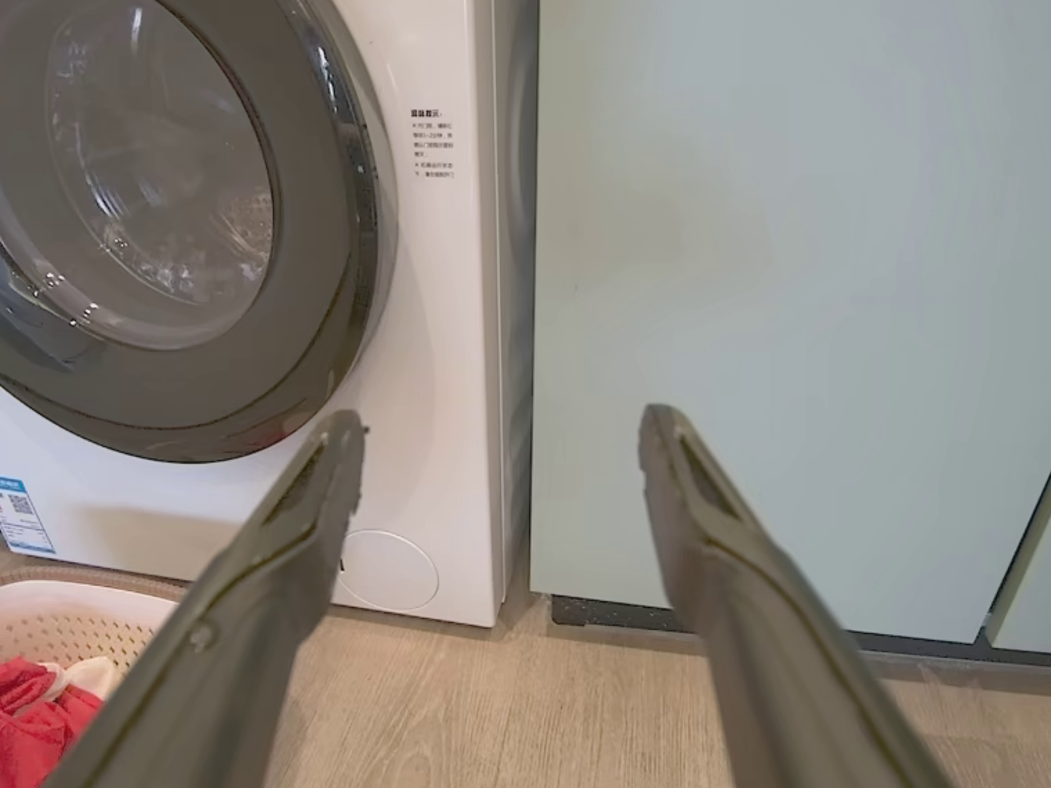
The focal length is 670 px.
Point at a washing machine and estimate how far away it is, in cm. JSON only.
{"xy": [166, 29], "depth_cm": 47.8}
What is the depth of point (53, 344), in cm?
60.2
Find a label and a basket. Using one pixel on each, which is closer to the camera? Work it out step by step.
Label: pixel (431, 129), depth ≈ 46.8 cm
Basket: pixel (49, 614), depth ≈ 59.9 cm
Compare the depths: 46.8 < 59.9
Closer to the camera: label
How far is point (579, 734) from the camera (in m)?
0.61
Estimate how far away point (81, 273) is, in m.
0.61
